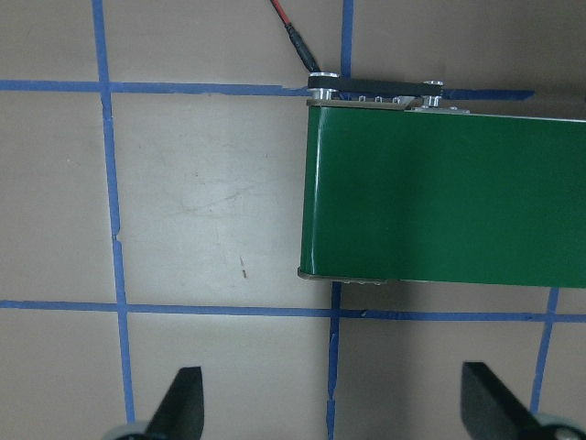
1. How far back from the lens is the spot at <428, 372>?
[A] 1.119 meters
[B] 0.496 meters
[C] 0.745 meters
B
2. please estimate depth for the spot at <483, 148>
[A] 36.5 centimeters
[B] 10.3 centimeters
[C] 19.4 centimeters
A
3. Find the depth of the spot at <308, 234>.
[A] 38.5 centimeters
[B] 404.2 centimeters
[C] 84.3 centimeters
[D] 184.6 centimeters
A
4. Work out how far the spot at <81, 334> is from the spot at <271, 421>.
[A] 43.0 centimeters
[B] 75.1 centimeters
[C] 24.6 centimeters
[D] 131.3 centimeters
C
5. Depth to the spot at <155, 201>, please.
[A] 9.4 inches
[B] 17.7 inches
B
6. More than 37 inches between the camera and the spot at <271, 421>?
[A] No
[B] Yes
A
